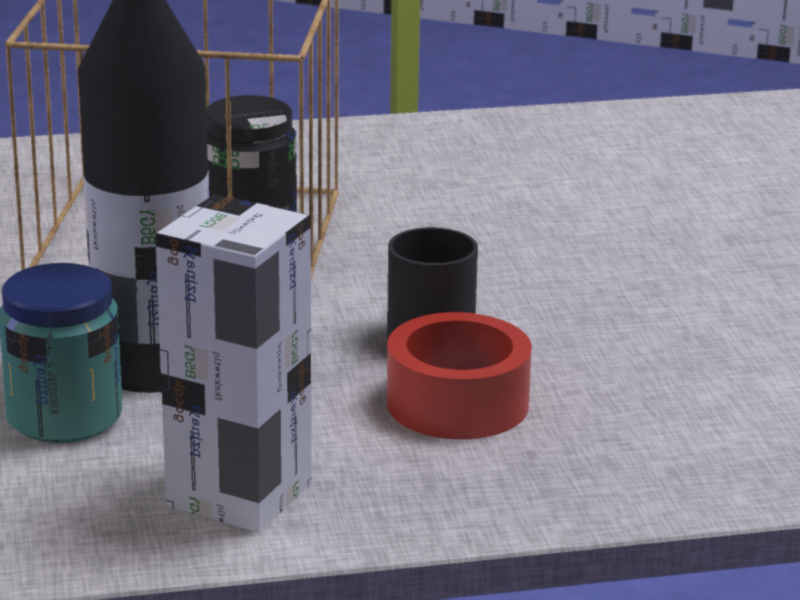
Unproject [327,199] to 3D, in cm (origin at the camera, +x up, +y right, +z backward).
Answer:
(8.5, -6.1, -184.9)

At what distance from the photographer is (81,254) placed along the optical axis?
1790 millimetres

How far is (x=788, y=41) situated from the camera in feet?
15.417

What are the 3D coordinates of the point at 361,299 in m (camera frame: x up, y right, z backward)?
(0.000, -0.030, -1.723)

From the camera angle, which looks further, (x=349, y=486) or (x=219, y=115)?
(x=219, y=115)

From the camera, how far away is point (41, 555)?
1388 mm

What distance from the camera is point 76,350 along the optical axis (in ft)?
4.858

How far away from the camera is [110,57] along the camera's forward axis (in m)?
1.483

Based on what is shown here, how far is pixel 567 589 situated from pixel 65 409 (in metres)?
1.496

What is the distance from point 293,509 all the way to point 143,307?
205mm

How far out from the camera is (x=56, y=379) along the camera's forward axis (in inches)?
58.53

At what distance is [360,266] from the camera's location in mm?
1777

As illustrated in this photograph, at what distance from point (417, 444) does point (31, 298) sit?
0.283m

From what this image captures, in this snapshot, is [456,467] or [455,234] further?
[455,234]

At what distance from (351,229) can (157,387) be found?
318mm

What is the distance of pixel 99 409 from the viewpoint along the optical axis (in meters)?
1.511

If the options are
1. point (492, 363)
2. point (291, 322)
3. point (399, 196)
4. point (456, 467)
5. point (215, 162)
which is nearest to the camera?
point (291, 322)
